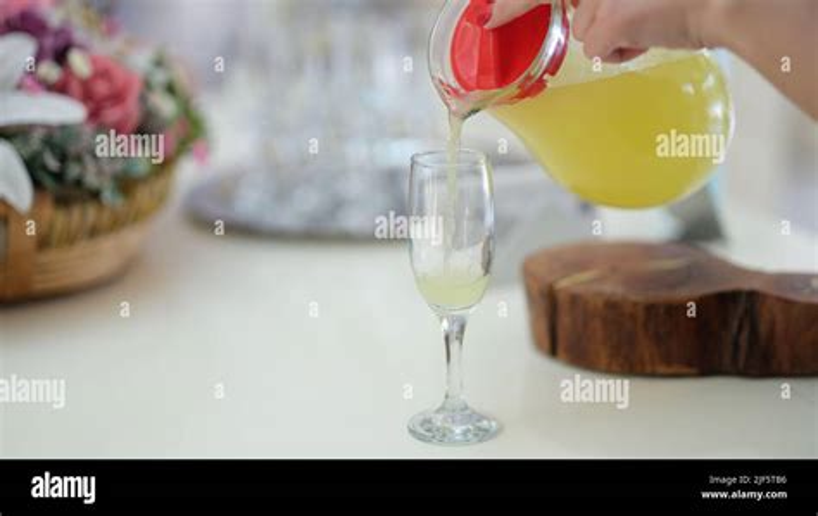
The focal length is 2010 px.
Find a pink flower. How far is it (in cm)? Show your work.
Pixel: (106, 94)
Edge pixels: (66, 68), (138, 116)
Span in pixels = sqrt((138 - 66)**2 + (116 - 68)**2) = 87 px
Physical span ~ 6.7 cm
Distance from the camera = focal length * physical span / span in pixels = 2010 * 6.7 / 87 = 154.8 cm
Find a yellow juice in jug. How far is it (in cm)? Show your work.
Pixel: (629, 126)
Edge pixels: (492, 114), (732, 119)
Span in pixels = sqrt((732 - 492)**2 + (119 - 114)**2) = 240 px
Physical span ~ 16.4 cm
Distance from the camera = focal length * physical span / span in pixels = 2010 * 16.4 / 240 = 137.3 cm
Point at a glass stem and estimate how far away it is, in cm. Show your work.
Pixel: (453, 361)
Edge pixels: (451, 314), (454, 409)
Span in pixels = sqrt((454 - 451)**2 + (409 - 314)**2) = 95 px
Physical span ~ 6.2 cm
Distance from the camera = focal length * physical span / span in pixels = 2010 * 6.2 / 95 = 131.2 cm
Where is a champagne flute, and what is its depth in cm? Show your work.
Pixel: (451, 275)
Edge pixels: (451, 154), (454, 444)
Span in pixels = sqrt((454 - 451)**2 + (444 - 154)**2) = 290 px
Physical span ~ 18.5 cm
Distance from the camera = focal length * physical span / span in pixels = 2010 * 18.5 / 290 = 128.2 cm
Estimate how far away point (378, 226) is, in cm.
174.4
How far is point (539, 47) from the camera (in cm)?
128.5
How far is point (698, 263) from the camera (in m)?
1.463
